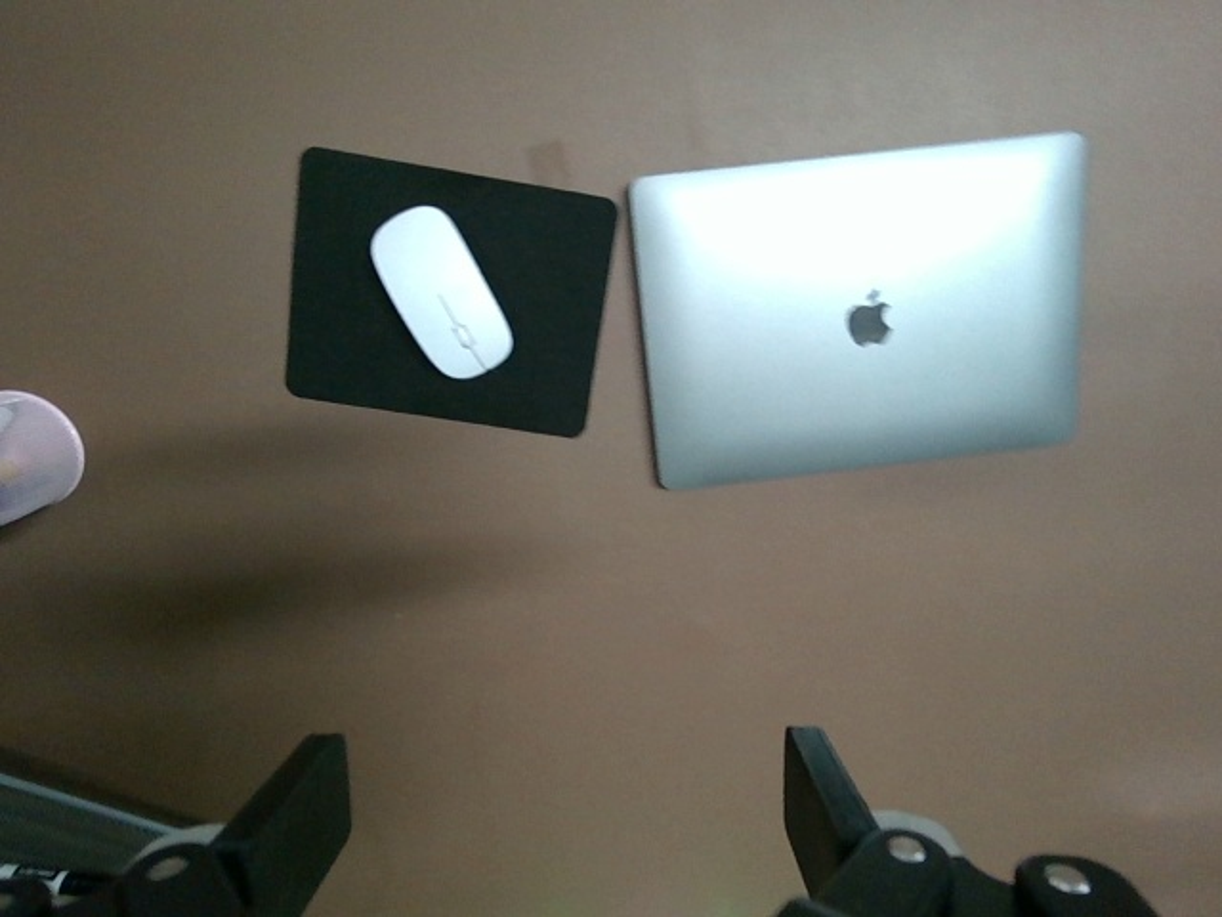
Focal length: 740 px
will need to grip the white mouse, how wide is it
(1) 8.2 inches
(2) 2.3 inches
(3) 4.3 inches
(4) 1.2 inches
(2)
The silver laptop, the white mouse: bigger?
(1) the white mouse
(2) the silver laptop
(2)
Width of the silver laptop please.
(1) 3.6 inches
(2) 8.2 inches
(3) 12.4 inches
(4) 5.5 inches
(2)
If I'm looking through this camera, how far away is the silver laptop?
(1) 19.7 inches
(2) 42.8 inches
(1)
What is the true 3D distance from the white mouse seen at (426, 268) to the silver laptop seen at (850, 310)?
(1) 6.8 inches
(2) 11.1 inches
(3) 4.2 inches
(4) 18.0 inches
(2)
